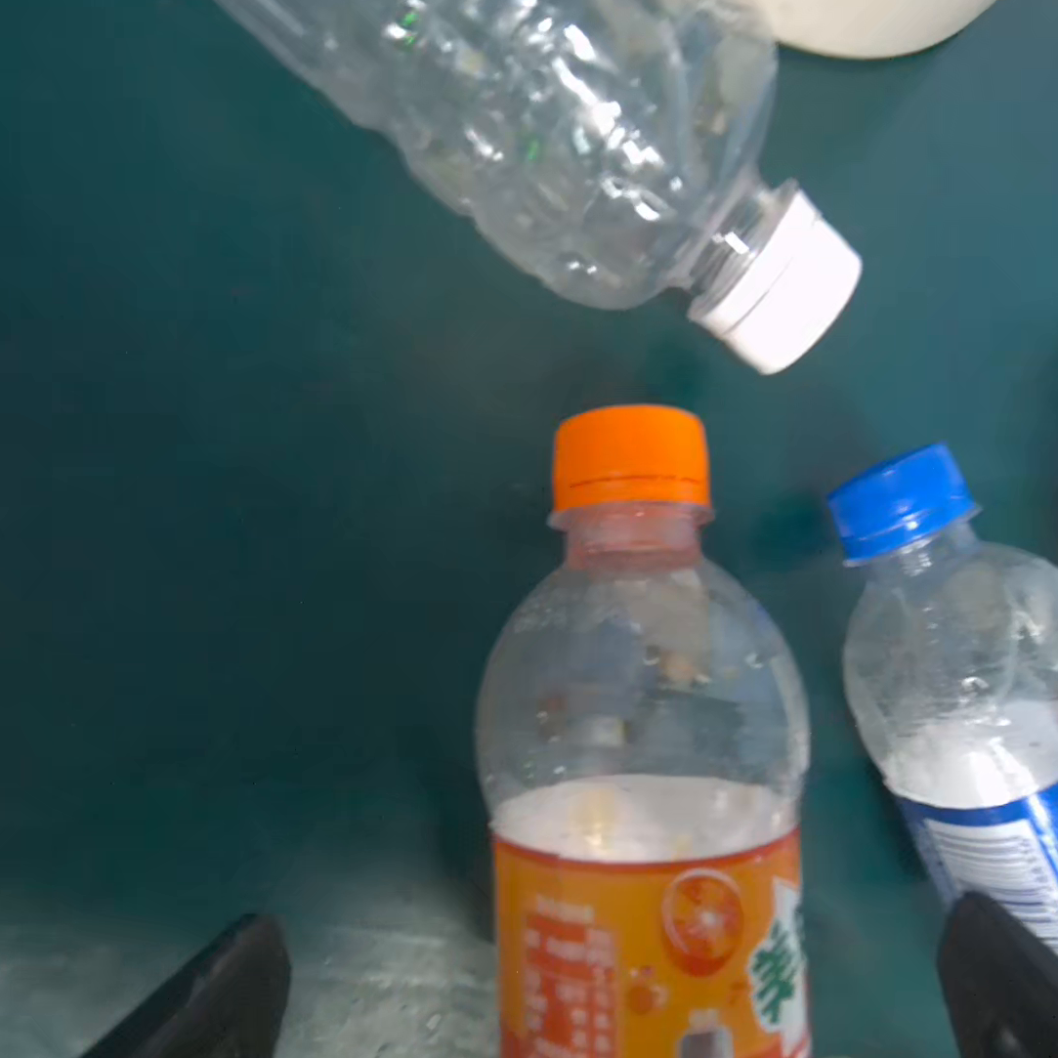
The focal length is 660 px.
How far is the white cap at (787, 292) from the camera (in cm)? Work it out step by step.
True size: about 2.1 cm
Endpoints: (752, 261), (827, 328)
Size in the image = sqrt((827 - 752)^2 + (328 - 261)^2) = 101 px
Depth = focal length * true size / size in the image = 660 * 2.1 / 101 = 13.7 cm
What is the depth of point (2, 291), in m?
0.120
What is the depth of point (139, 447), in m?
0.125
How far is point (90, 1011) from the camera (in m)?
0.117
